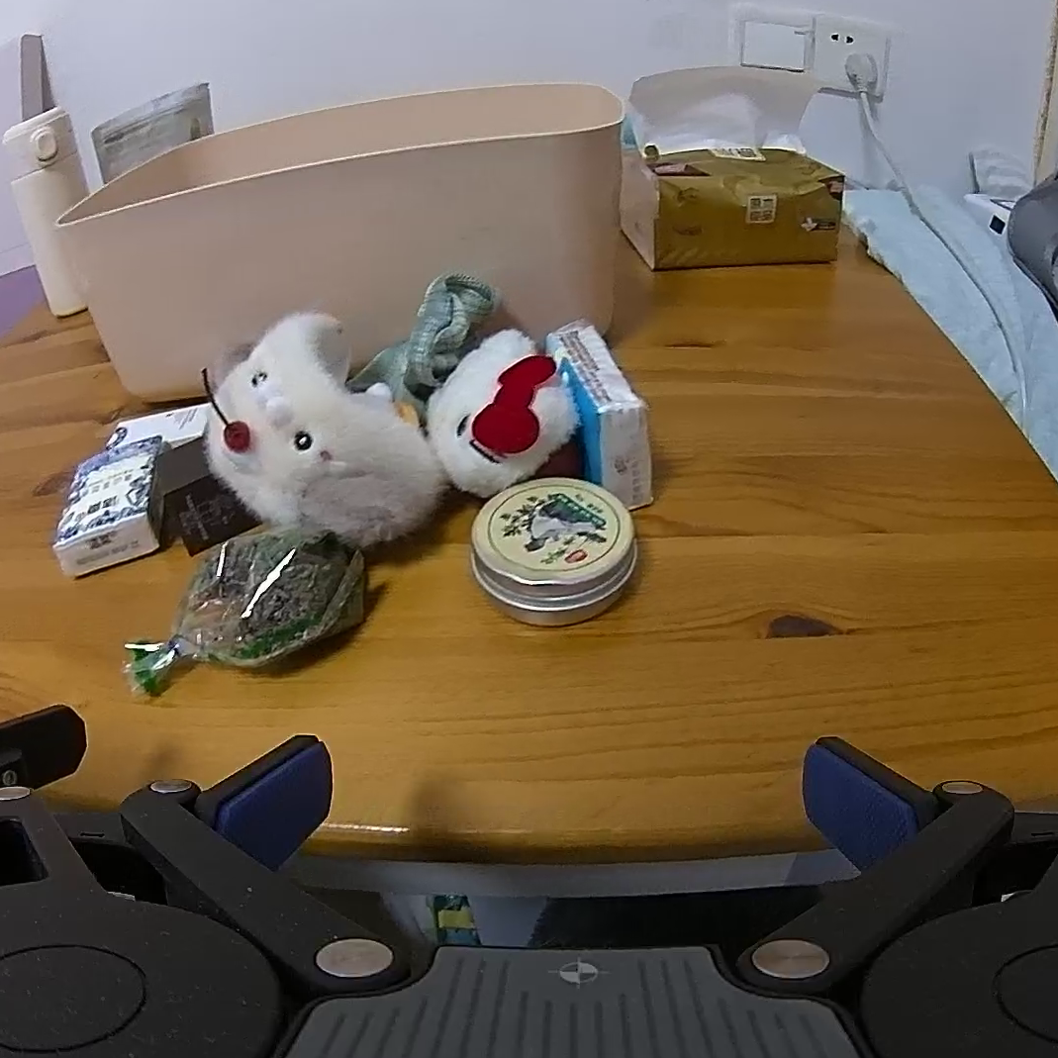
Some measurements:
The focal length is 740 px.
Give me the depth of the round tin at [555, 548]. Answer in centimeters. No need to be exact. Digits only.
23
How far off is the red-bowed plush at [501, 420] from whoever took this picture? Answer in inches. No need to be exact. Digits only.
9
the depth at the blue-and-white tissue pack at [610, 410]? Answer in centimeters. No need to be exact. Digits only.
24
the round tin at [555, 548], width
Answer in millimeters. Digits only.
53
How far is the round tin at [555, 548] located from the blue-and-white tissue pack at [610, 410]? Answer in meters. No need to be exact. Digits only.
0.05
